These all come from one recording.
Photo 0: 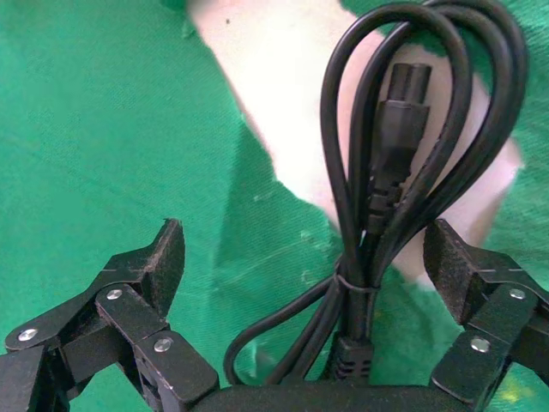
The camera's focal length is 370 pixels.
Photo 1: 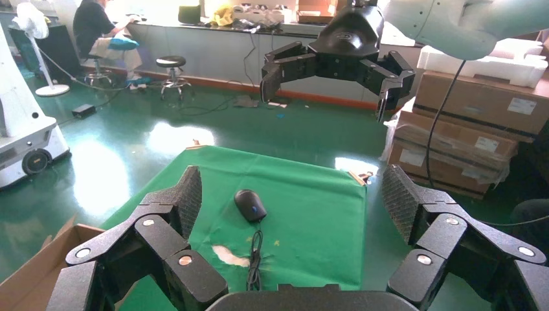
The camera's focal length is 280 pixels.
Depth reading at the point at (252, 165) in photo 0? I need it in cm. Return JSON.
{"result_cm": 18.7}

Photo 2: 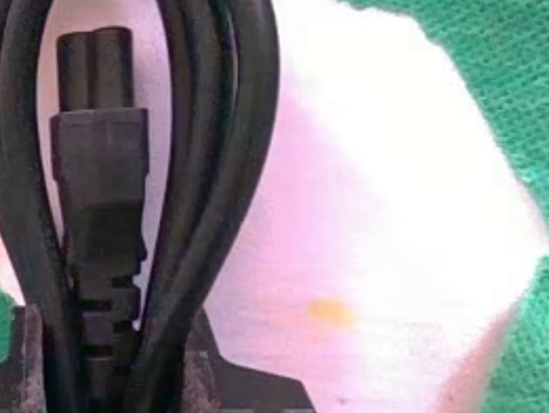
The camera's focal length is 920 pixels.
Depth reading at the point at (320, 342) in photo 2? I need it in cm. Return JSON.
{"result_cm": 16.9}

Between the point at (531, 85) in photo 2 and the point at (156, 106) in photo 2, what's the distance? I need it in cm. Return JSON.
{"result_cm": 6.1}

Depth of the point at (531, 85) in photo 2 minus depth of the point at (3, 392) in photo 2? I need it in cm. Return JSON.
{"result_cm": 3.2}

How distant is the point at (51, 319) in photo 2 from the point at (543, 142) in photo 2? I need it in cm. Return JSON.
{"result_cm": 8.3}

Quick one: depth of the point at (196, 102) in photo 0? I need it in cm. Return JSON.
{"result_cm": 19.3}

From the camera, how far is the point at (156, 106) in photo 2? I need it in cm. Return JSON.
{"result_cm": 16.9}

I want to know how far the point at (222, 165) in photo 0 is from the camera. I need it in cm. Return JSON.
{"result_cm": 19.5}

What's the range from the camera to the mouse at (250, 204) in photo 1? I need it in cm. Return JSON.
{"result_cm": 70.1}

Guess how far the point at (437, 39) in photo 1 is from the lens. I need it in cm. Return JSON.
{"result_cm": 51.8}

